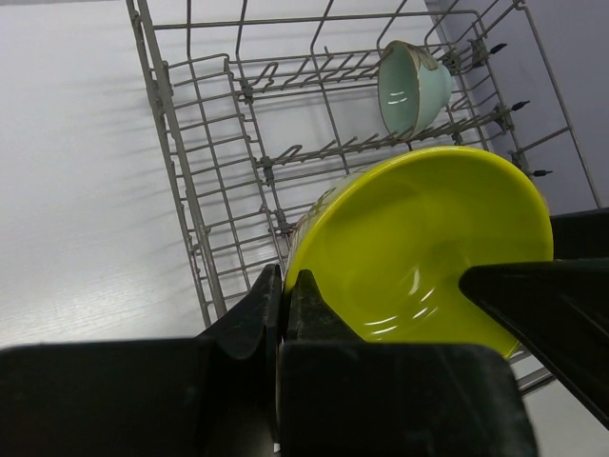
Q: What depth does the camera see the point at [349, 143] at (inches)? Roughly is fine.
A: 21 inches.
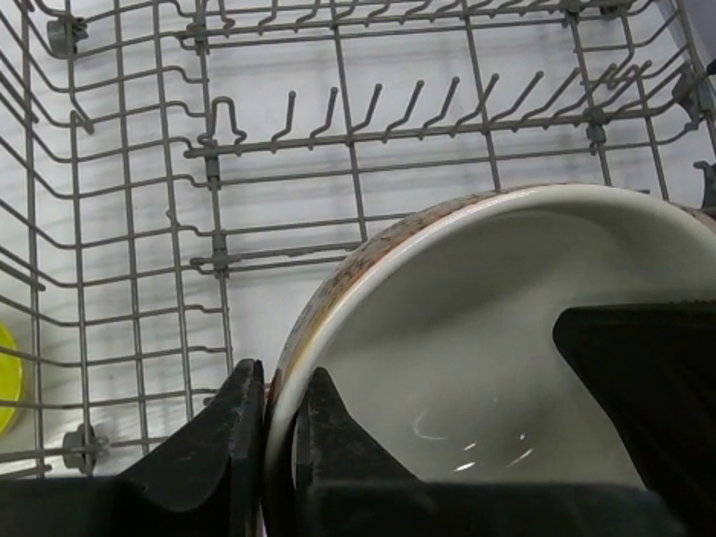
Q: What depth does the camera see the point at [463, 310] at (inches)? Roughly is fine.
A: 6 inches.
